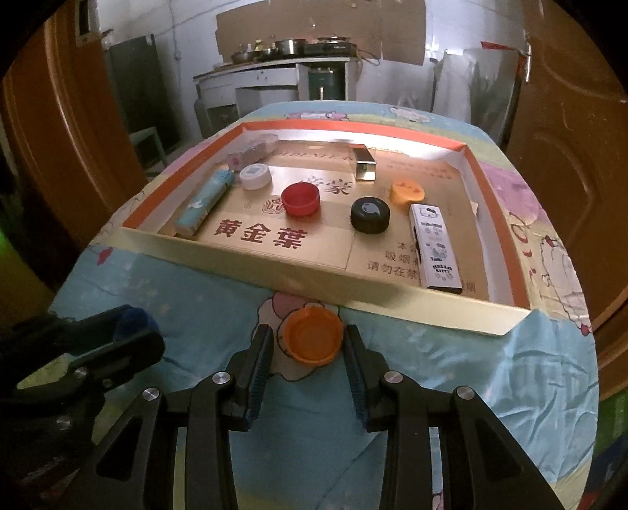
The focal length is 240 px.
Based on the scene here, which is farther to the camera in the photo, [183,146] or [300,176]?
[183,146]

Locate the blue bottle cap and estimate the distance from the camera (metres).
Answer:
[131, 319], 0.109 metres

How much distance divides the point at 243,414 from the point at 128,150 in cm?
34.7

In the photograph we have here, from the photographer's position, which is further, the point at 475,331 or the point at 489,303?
the point at 475,331

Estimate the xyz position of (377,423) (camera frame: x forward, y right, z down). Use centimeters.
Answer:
(6.6, 2.2, 5.1)

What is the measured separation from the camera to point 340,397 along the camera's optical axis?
10.6 cm

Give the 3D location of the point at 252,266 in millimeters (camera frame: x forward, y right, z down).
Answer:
(135, -32, -1)

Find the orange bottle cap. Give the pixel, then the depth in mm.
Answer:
(313, 335), 121 mm

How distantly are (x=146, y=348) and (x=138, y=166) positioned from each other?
295 millimetres

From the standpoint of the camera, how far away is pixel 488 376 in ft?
0.323

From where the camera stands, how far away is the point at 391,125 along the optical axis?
1.101ft

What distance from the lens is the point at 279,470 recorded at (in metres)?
0.084

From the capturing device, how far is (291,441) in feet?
0.307

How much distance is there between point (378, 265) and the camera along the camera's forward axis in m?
0.154

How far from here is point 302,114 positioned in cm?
40.2

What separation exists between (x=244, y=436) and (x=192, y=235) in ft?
0.520

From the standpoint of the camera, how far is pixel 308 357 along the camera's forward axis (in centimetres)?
11.3

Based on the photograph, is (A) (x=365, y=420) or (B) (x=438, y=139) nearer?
(A) (x=365, y=420)

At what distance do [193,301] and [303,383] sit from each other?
0.090 meters
